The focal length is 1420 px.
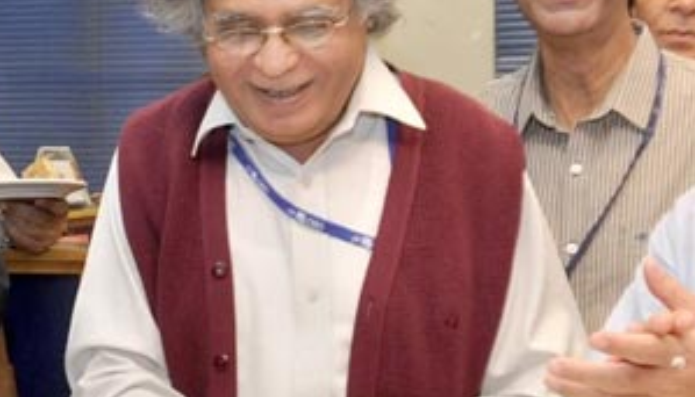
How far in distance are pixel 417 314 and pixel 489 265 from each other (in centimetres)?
12

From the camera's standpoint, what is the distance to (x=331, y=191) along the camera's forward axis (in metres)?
1.85

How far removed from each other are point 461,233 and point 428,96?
0.20 metres

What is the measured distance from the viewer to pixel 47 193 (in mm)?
3094

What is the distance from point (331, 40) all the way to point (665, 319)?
62 cm

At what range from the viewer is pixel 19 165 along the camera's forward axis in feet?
20.7

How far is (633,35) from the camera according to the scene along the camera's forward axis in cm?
228

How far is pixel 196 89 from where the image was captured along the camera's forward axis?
1.96 metres

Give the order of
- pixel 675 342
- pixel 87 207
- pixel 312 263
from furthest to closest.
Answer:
pixel 87 207 → pixel 312 263 → pixel 675 342

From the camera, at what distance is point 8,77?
20.6 ft

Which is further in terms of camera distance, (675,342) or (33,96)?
(33,96)

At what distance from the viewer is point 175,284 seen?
1.83m

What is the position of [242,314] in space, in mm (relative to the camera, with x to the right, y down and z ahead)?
(-133, 148, 1806)

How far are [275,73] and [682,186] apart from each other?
0.71 m

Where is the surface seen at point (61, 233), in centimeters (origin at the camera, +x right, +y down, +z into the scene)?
(-67, 8, 332)

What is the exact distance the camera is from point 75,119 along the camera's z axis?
6178 millimetres

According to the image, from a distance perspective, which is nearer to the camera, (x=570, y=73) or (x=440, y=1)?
(x=570, y=73)

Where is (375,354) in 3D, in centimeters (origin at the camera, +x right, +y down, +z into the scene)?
(3, 19, 176)

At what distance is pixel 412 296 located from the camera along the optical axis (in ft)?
5.83

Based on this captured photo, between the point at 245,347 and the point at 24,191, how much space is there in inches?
55.6

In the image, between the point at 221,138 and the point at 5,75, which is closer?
the point at 221,138

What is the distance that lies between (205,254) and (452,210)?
1.05 ft

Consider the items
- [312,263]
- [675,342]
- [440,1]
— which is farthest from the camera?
[440,1]
